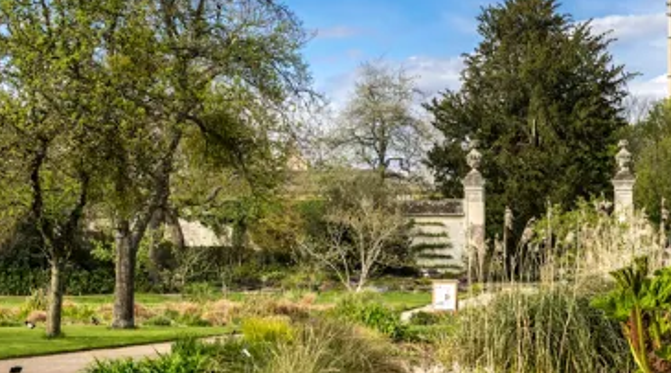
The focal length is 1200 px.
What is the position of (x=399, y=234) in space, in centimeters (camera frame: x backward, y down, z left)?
(-3335, 133, -179)

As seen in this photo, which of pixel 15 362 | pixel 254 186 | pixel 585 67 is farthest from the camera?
pixel 585 67

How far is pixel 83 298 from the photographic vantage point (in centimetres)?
2599

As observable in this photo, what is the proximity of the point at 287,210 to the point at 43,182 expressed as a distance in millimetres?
16450

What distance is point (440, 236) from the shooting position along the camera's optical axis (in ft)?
113

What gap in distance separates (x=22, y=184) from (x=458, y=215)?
818 inches

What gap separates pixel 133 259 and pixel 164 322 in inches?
40.3

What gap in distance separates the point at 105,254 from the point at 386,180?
41.9 ft

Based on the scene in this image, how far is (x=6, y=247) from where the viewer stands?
29394mm

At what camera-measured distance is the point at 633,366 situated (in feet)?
34.0

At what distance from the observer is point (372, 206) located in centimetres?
3241

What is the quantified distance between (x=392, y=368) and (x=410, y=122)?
32.3 m

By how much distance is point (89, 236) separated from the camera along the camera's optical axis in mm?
30942

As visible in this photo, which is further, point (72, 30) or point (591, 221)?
point (591, 221)

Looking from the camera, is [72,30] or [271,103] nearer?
[72,30]

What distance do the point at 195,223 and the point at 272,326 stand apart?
2870 cm

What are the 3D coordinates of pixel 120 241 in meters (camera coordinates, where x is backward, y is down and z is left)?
(-18.01, 0.80, 3.10)

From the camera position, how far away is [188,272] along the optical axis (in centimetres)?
2800

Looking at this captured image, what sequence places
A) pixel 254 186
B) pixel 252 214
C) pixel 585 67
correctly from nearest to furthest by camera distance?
pixel 254 186
pixel 252 214
pixel 585 67

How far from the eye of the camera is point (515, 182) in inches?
1299

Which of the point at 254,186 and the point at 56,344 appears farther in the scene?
the point at 254,186

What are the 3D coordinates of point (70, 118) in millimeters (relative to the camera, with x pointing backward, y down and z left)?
(-14252, -792, 3026)

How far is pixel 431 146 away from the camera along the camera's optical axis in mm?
42285
